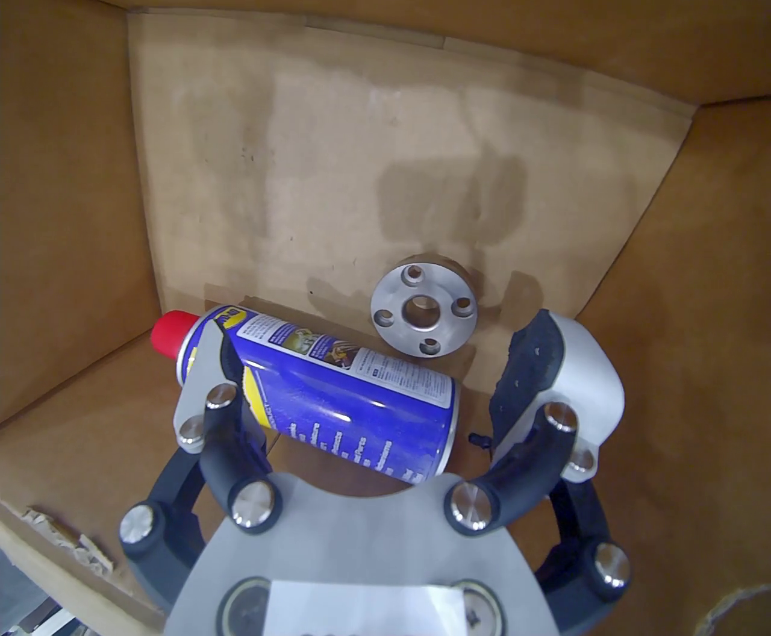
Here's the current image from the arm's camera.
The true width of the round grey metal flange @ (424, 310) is 5.4 cm.
